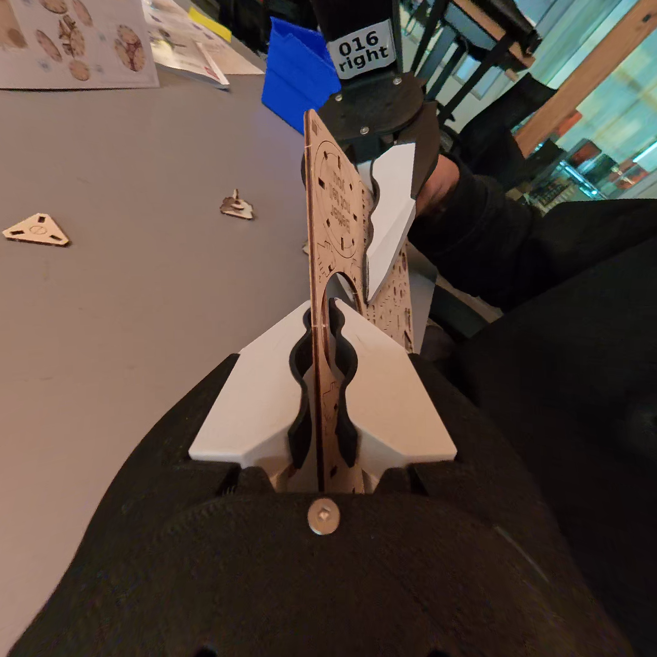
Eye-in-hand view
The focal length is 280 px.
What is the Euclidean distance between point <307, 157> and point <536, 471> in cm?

25.5 cm

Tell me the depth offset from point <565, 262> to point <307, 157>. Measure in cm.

-19.2 cm

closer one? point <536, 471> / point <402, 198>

point <402, 198>

